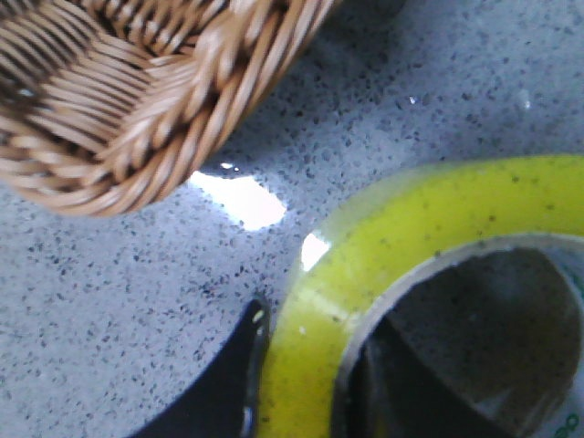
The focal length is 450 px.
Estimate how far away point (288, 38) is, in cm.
9.9
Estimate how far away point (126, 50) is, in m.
0.148
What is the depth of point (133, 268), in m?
0.179
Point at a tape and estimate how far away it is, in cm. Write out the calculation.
Position in the image: (424, 214)
Endpoints: (262, 377), (550, 156)
Apparent span = sqrt((550 - 262)^2 + (377 - 156)^2) = 363 px
Real span: about 6.8 cm
Depth = focal length * real span / apparent span = 450 * 6.8 / 363 = 8.4 cm
